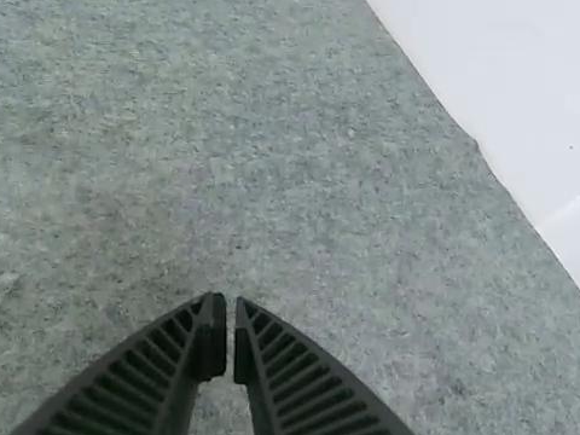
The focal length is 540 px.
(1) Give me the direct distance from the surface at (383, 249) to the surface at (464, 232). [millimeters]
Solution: 98 mm
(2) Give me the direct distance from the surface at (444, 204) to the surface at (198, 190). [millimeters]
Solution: 231 mm
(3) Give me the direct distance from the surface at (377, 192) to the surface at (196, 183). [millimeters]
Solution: 161 mm
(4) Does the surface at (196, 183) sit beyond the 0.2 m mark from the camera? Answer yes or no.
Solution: yes
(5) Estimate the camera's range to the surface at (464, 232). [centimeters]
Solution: 47.9 cm
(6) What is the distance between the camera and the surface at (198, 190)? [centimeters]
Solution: 37.4 cm
